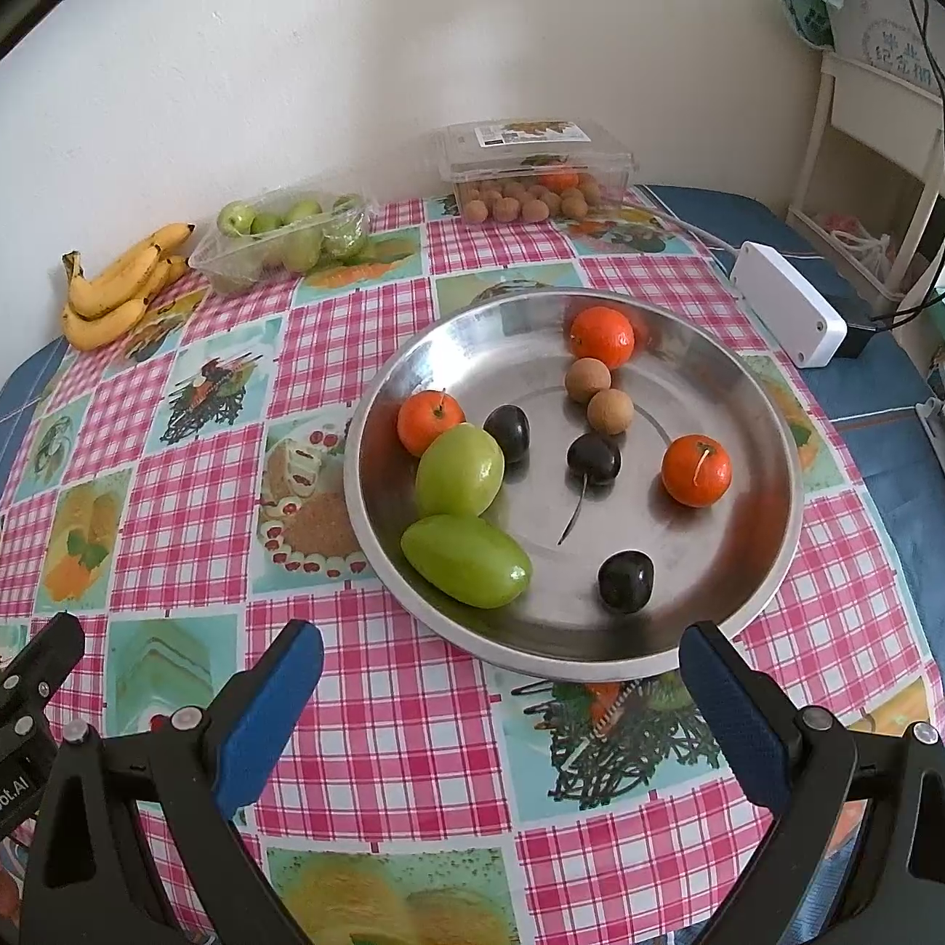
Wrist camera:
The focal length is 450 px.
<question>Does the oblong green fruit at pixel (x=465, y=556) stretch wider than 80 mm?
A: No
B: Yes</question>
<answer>A</answer>
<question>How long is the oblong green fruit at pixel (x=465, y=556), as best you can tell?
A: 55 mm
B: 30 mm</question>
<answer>A</answer>
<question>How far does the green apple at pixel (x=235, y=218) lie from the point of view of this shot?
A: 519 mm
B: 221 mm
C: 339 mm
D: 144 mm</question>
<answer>C</answer>
